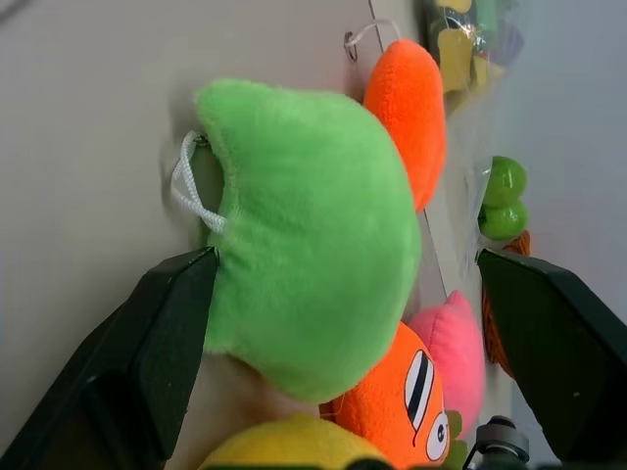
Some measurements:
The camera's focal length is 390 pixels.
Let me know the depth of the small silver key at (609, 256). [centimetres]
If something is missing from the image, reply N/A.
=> N/A
Now determine: point (487, 49) or the toy at (304, 235), which is farther from the camera? If something is missing from the image, reply N/A.
=> point (487, 49)
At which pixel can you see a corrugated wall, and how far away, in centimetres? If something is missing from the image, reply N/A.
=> N/A
Tell me which of point (187, 351) and point (364, 389) is more distant from the lens.
=> The more distant is point (364, 389).
What distance is point (429, 230) from the camera at? [centimetres]
=> Roughly 33.8 cm from the viewpoint.
